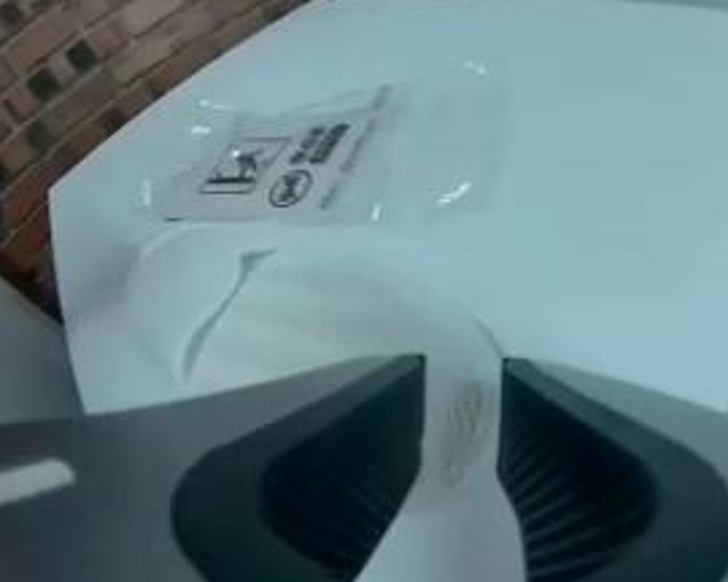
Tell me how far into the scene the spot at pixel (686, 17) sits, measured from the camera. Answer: Around 24.8 cm.
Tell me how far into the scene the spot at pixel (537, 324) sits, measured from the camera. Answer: Around 19.1 cm.
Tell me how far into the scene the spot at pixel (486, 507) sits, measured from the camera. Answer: Around 16.2 cm.
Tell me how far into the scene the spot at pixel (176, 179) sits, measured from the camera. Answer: Around 43.1 cm.
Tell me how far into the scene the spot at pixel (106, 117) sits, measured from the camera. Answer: Around 66.0 cm.
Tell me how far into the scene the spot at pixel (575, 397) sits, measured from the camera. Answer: Around 8.5 cm.
